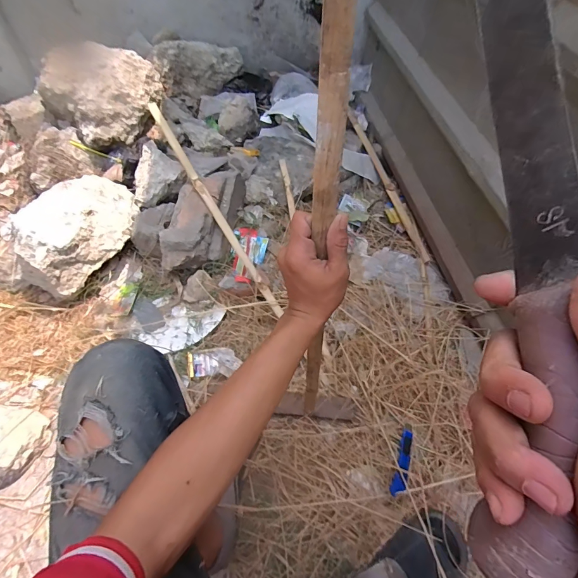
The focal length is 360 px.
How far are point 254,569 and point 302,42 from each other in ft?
5.518

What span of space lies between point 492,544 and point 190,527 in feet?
0.894

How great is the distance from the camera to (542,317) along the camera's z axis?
0.148 m

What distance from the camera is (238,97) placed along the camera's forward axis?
4.380 feet

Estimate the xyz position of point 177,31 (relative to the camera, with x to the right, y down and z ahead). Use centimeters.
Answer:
(-42.3, -97.5, 137.2)

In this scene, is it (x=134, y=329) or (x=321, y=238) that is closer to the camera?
(x=321, y=238)

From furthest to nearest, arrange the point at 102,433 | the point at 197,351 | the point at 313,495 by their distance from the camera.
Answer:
the point at 197,351 → the point at 313,495 → the point at 102,433

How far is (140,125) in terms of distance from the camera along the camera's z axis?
1.160 meters

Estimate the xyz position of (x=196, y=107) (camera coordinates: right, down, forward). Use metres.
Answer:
(-0.357, -0.697, 1.391)

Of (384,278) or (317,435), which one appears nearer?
(317,435)

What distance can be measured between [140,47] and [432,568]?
1.702 metres

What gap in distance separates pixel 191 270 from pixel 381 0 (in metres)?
1.122

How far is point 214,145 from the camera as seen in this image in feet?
4.075

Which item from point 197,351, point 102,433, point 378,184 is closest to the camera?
point 102,433

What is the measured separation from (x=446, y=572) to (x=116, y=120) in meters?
1.396

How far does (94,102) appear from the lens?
3.506 feet

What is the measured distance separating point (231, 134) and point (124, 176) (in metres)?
0.418

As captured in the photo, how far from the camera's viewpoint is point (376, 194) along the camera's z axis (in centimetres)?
120.6

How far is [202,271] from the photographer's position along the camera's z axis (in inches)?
39.54

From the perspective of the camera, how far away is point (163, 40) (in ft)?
4.343

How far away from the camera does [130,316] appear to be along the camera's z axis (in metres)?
0.985

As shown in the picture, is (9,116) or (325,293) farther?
(9,116)

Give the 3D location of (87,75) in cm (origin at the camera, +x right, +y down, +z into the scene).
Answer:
(-58.5, -62.1, 104.4)
